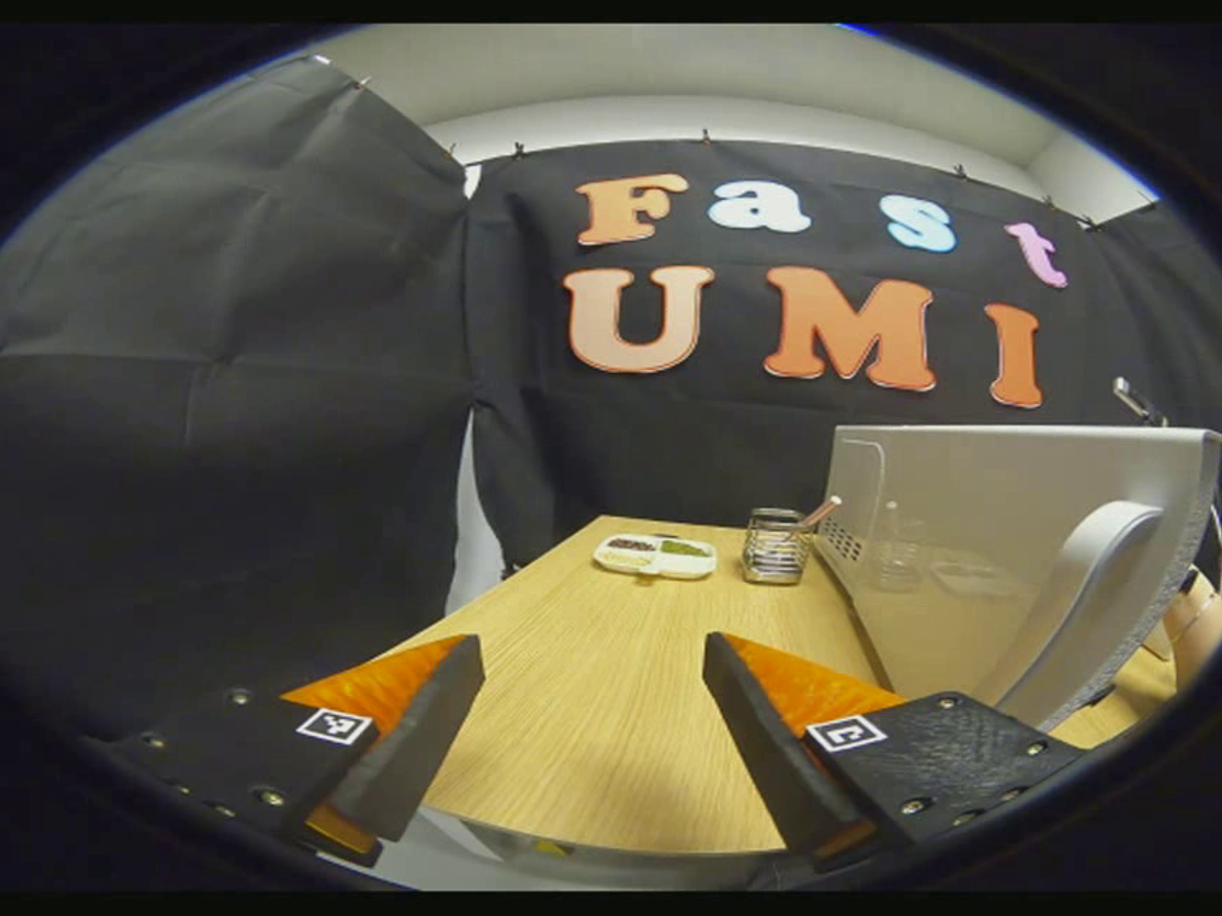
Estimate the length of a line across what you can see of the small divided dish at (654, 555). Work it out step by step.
True size ≈ 17.3 cm
Edge pixels: (594, 550), (717, 561)
Apparent size = √((717 - 594)² + (561 - 550)²) = 123 px
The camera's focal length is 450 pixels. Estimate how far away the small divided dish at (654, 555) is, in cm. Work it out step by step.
Depth = focal length · true size / apparent size = 450 · 17.3 / 123 = 63.3 cm
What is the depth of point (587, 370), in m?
0.959
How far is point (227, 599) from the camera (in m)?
0.519
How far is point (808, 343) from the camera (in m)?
0.804
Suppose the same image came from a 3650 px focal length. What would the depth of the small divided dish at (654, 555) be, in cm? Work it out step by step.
Depth = focal length · true size / apparent size = 3650 · 17.3 / 123 = 513.4 cm
